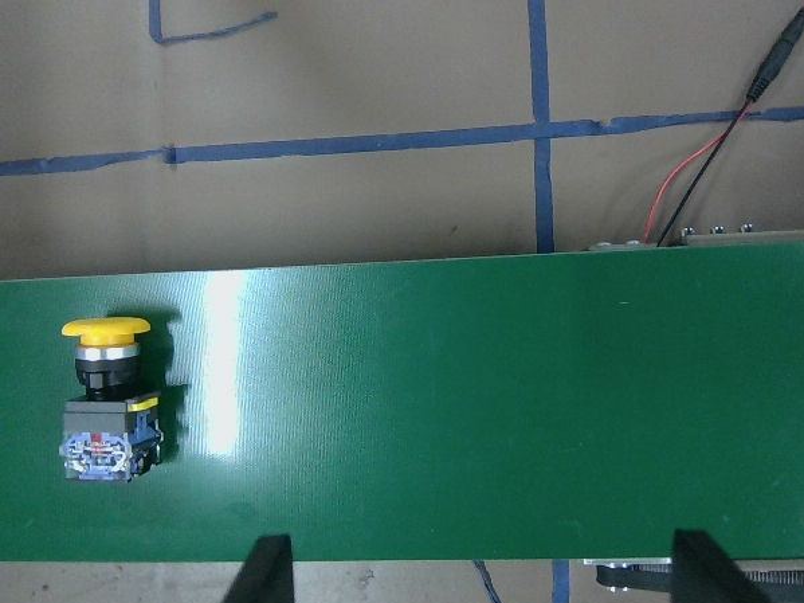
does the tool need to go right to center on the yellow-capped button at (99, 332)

no

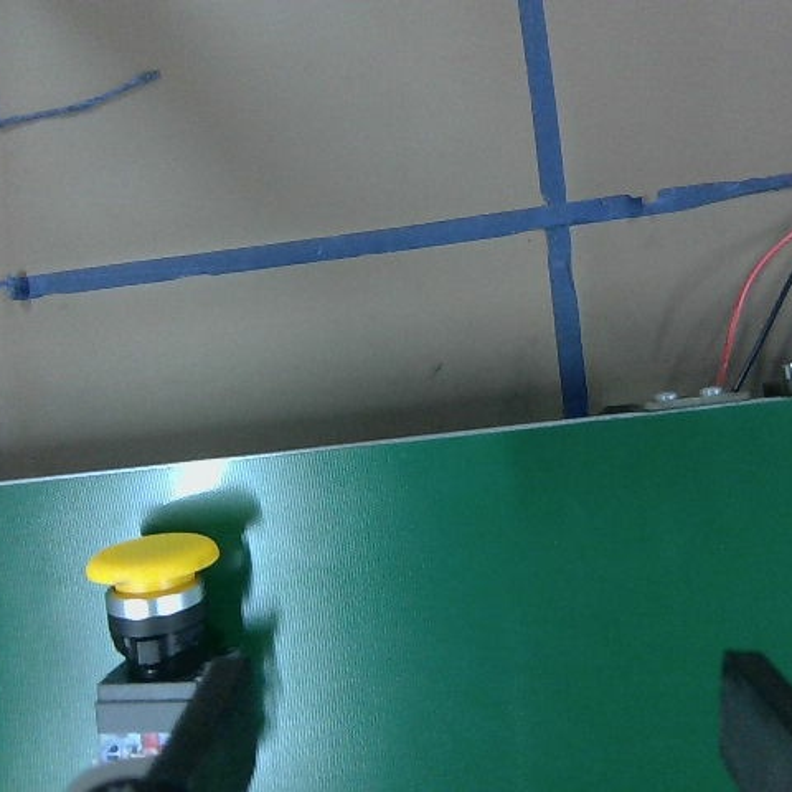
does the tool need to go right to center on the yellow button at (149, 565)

no

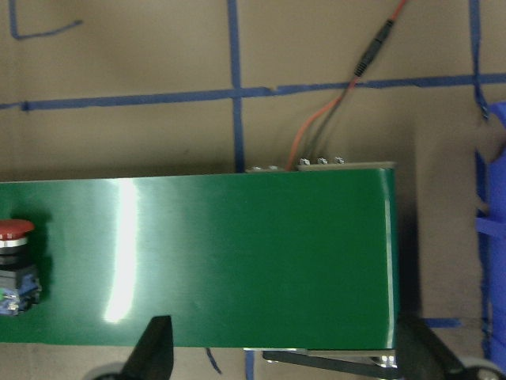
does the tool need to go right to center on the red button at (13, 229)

no

